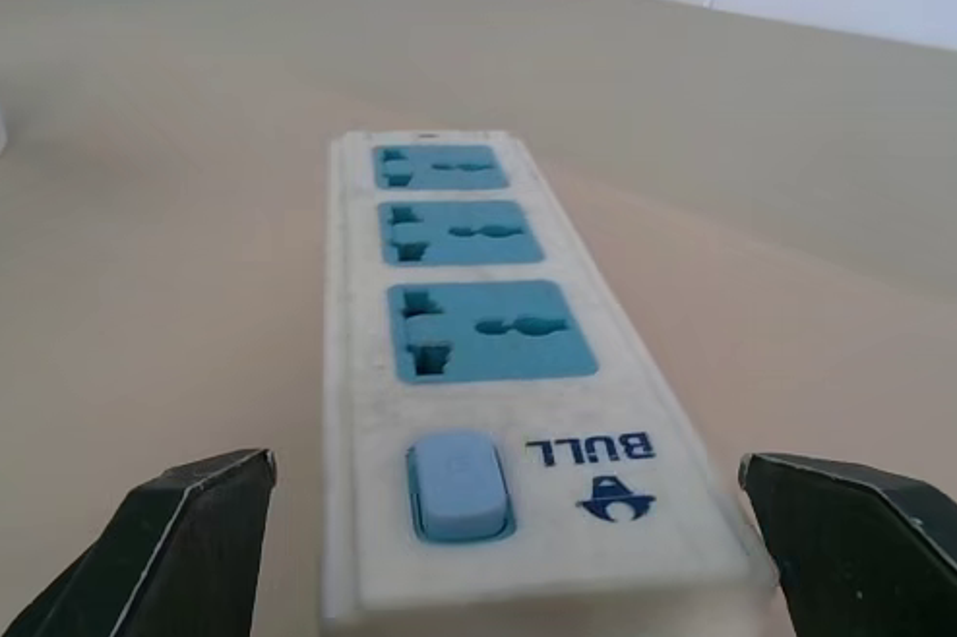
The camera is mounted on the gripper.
Operator: Would a negative result for the width of the power strip near (539, 545) minus the width of the blue switch near (462, 502) indicate a calculation mistake?
Robot: Yes.
Operator: Suppose the right arm holds the power strip near (539, 545) and the left arm holds the blue switch near (462, 502), each across its width. Which arm has its fingers farther apart, left arm or right arm?
Robot: Right arm.
